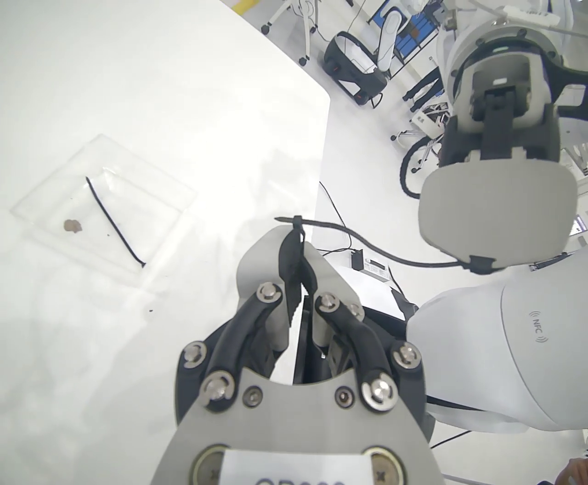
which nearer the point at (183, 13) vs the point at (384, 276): point at (183, 13)
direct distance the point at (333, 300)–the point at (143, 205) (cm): 22.0
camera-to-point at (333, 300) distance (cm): 8.8
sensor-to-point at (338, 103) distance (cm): 212.3
